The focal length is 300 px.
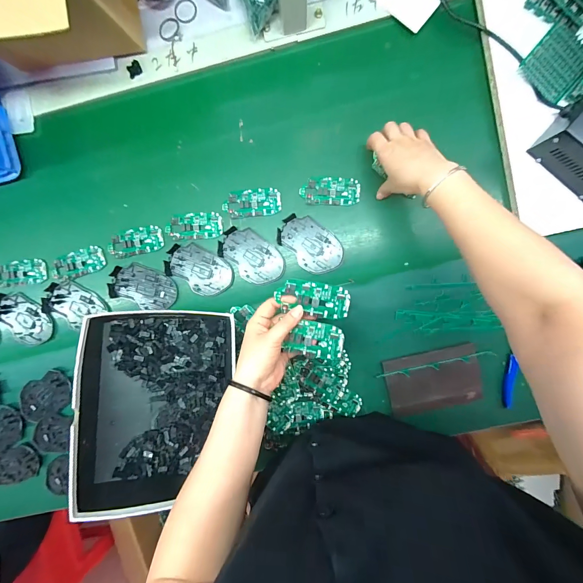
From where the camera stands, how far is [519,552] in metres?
0.16

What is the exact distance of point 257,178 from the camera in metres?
0.52

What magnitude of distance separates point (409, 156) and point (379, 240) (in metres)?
0.14

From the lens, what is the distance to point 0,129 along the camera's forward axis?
1.627 feet

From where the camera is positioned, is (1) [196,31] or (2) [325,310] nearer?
(2) [325,310]

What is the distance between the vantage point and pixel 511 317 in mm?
297

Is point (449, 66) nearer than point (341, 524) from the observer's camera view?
No

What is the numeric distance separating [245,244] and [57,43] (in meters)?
0.44

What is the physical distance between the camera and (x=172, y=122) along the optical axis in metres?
0.50

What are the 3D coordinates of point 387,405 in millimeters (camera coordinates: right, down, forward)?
(163, 193, 509)

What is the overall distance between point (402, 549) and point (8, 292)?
699 mm

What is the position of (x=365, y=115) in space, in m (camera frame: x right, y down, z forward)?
(0.125, -0.296, 0.503)

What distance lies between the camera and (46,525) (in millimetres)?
827

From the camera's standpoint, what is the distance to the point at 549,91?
0.44 metres

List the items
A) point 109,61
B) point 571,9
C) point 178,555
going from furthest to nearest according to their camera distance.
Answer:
point 109,61
point 571,9
point 178,555

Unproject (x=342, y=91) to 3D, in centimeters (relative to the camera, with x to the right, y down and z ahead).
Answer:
(8.5, -33.4, 50.0)

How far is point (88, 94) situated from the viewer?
0.50 meters

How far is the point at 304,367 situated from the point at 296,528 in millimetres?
263

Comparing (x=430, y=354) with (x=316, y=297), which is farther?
(x=430, y=354)

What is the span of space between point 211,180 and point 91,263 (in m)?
0.26

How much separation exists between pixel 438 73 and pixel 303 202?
0.29 metres

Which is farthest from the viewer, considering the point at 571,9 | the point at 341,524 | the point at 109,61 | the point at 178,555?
the point at 109,61

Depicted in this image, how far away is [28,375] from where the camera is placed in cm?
54.9
